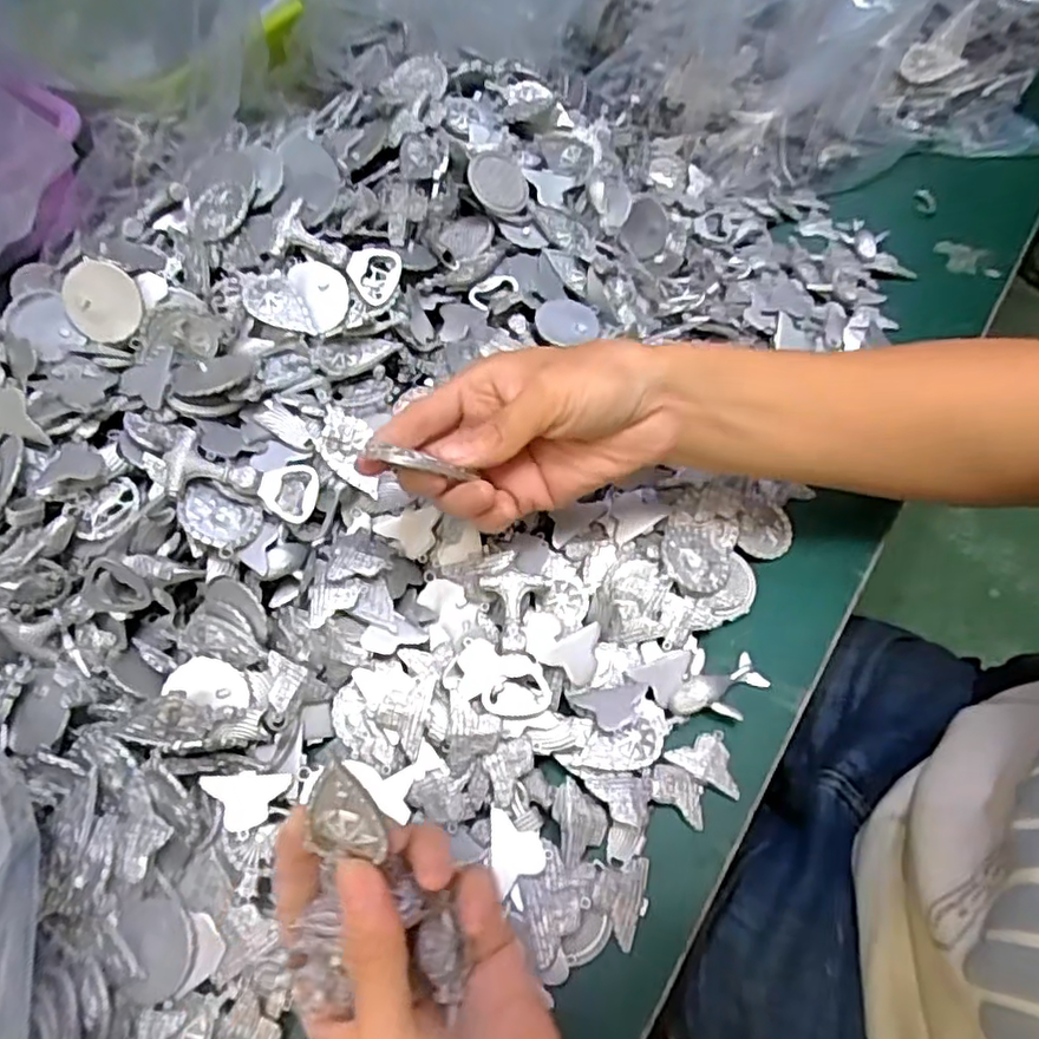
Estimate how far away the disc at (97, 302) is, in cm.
36.4
